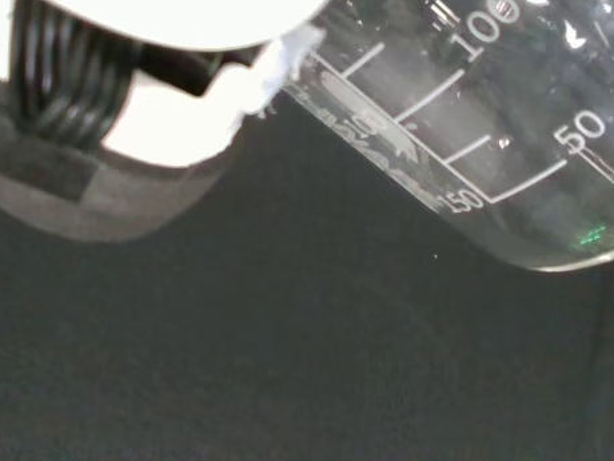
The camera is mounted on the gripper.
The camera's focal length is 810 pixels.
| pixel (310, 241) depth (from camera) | 280 millimeters. |
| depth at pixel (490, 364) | 309 millimeters. |
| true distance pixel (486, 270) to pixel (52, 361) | 160 millimeters. |
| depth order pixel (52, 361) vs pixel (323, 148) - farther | Pixel (323, 148). |
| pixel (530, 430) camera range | 315 millimeters. |
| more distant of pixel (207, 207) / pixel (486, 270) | Pixel (486, 270). |
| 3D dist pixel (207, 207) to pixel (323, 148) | 47 millimeters. |
